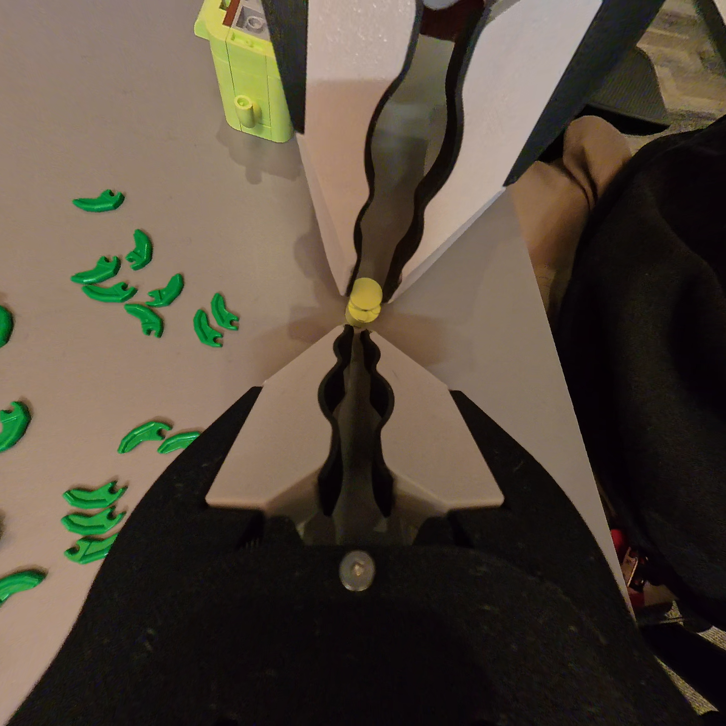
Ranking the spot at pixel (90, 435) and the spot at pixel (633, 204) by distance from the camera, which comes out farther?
The spot at pixel (633, 204)
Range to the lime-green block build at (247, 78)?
14 centimetres
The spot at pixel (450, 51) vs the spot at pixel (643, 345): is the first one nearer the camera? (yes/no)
No
